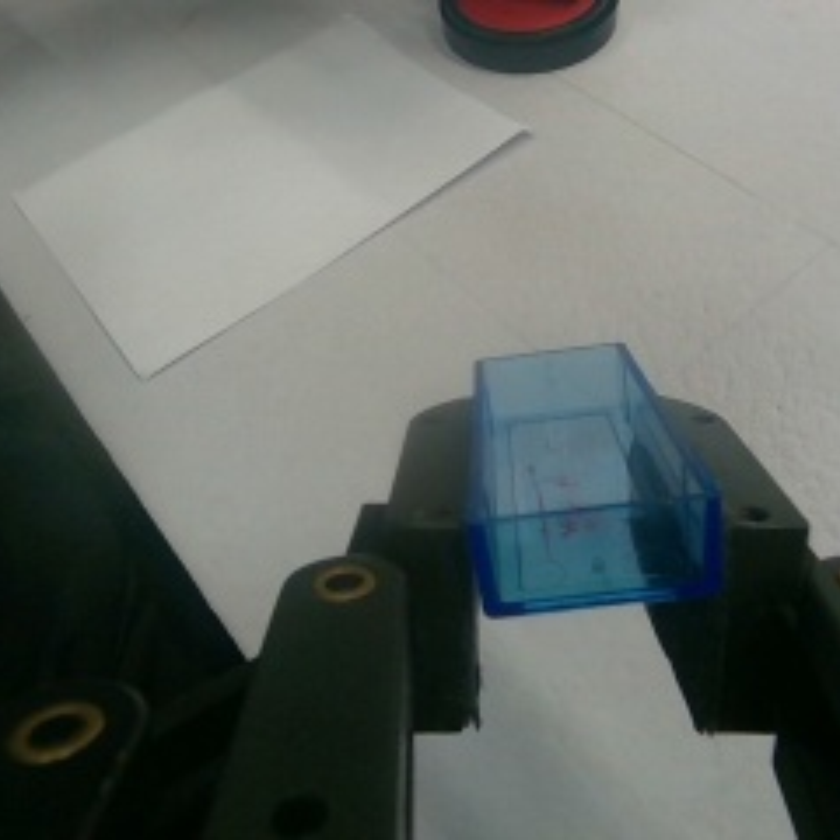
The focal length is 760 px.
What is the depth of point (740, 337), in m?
0.213
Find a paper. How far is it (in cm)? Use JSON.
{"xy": [197, 218], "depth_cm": 25.5}
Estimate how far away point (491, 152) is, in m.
0.261
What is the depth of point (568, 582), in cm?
7.6
